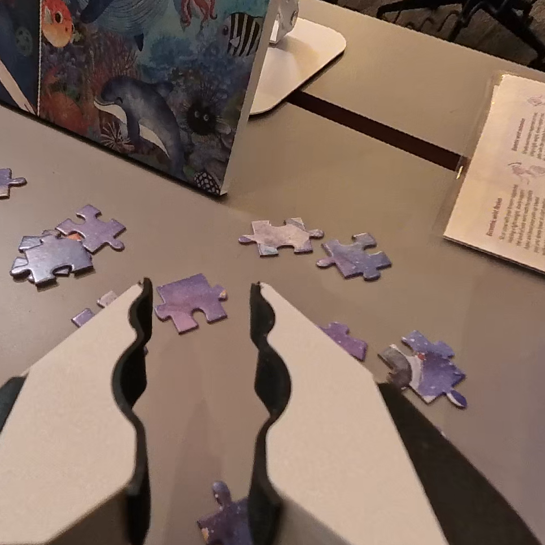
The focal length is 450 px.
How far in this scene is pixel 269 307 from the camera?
12.0 centimetres

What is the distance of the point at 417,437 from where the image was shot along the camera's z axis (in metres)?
0.08

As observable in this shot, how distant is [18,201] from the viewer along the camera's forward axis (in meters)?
0.27

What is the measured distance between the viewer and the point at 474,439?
0.21 metres

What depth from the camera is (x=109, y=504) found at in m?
0.06

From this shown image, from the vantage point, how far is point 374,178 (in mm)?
324

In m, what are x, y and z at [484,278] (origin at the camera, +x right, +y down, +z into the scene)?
(0.114, 0.008, 0.276)

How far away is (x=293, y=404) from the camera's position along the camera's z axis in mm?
86

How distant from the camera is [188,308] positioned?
0.23 metres

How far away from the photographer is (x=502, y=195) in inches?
12.75
